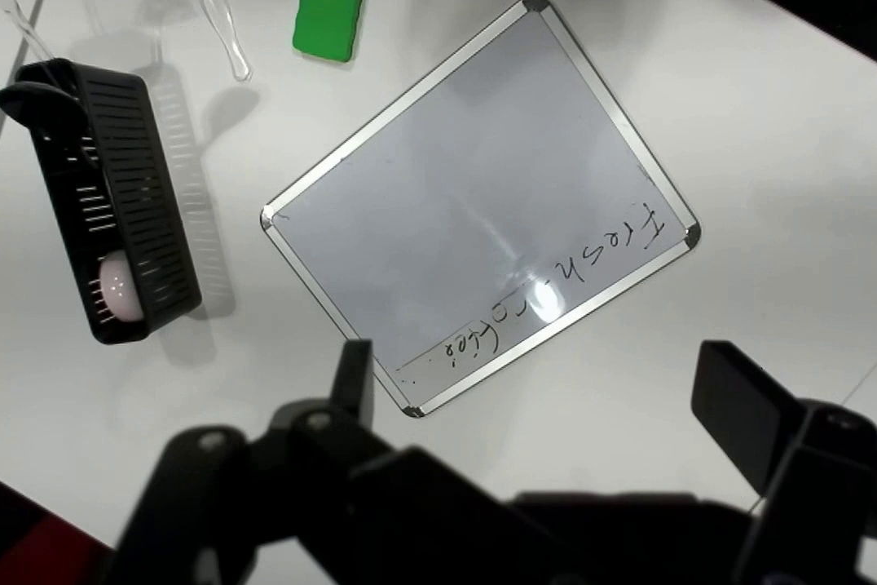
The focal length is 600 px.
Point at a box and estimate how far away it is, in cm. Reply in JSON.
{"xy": [146, 196], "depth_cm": 60.6}
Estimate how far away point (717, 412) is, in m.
0.15
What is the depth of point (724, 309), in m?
0.59
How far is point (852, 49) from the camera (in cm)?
52.2
